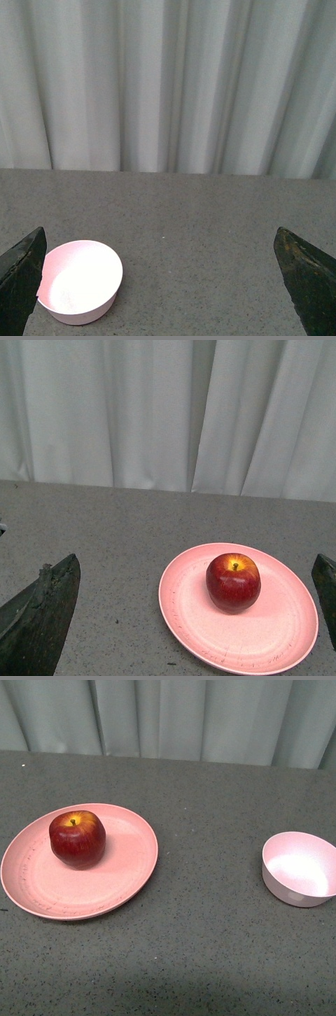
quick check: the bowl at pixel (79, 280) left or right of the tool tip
left
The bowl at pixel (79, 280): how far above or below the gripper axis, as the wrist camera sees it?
down 28.7 centimetres
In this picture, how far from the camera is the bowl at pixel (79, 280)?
42.4 centimetres
